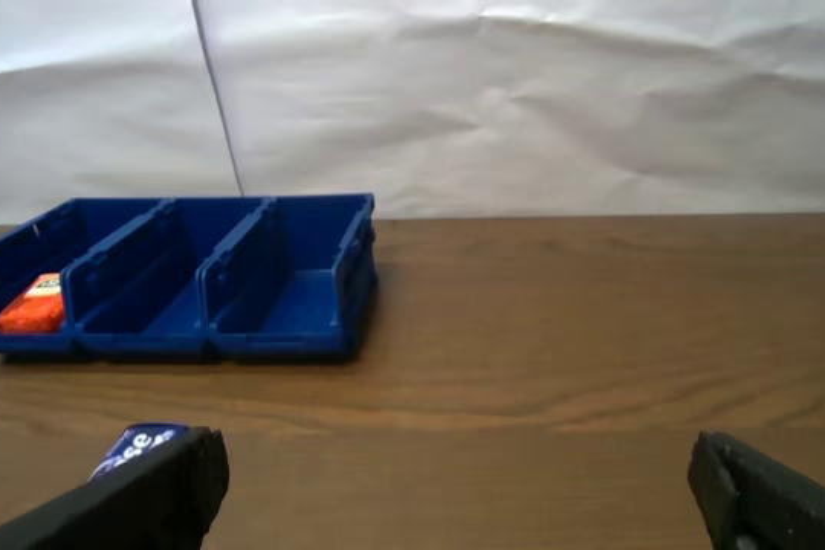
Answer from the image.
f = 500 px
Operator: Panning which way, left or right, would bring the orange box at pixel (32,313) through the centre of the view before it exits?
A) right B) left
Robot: B) left
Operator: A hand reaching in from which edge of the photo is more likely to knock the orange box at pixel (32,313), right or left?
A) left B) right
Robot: A) left
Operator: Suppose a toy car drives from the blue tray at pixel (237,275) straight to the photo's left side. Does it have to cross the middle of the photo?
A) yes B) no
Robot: B) no
